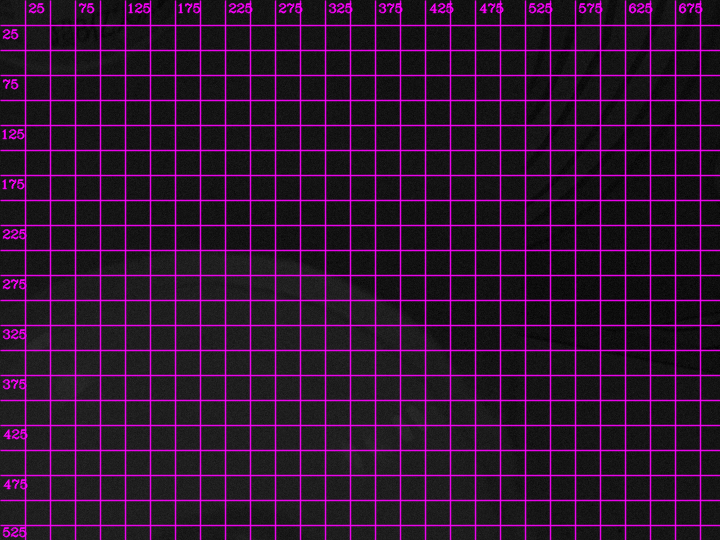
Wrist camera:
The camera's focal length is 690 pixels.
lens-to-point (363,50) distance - 22.9 centimeters
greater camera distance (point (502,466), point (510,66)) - point (510,66)
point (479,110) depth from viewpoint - 21.8 centimeters
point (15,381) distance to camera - 8.6 centimeters
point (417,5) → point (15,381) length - 19.3 centimeters
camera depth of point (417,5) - 24.4 centimeters
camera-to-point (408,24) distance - 23.8 centimeters
